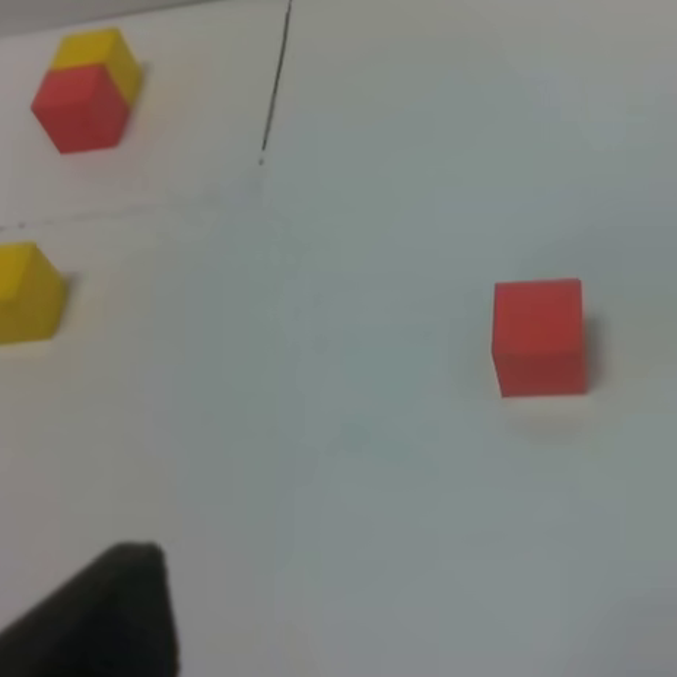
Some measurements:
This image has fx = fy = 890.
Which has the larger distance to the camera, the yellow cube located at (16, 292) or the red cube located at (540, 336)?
The yellow cube.
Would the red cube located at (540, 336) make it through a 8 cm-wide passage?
Yes.
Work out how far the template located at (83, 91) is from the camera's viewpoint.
Approx. 57.1 cm.
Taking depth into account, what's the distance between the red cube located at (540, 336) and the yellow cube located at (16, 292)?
Approx. 27.9 cm.
